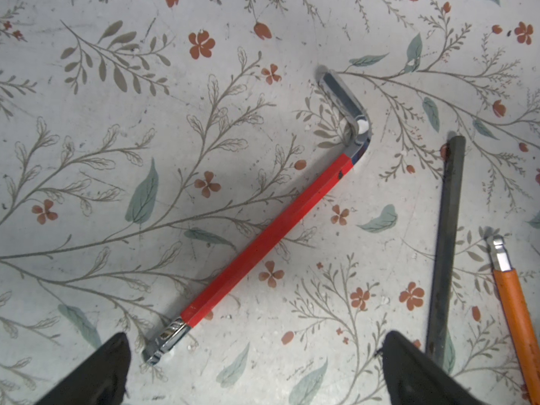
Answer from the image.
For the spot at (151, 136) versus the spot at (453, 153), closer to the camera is the spot at (151, 136).
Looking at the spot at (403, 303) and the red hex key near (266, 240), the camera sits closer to the red hex key near (266, 240).
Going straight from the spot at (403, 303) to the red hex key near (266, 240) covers 0.099 m.
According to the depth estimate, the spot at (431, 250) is 0.176 m from the camera.
